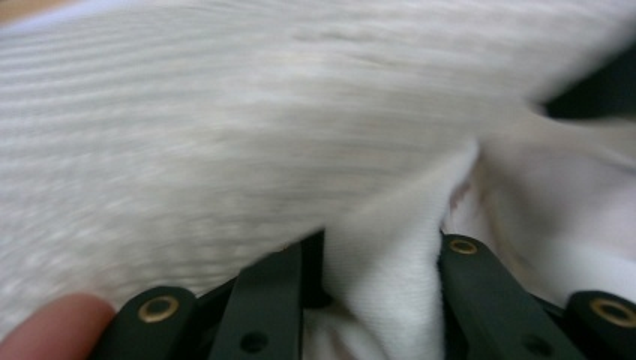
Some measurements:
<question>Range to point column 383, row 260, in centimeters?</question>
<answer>7.2 cm, roughly.</answer>
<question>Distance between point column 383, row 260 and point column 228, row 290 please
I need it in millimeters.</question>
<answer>About 33 mm, straight-line.</answer>
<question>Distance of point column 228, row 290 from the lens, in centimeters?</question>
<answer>Roughly 6.6 cm.</answer>
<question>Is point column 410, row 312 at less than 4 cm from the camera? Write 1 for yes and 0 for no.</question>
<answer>0</answer>
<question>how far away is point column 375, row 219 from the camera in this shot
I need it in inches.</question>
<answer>Roughly 3.2 in from the viewpoint.</answer>
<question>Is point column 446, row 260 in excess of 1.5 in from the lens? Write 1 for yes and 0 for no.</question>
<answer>1</answer>
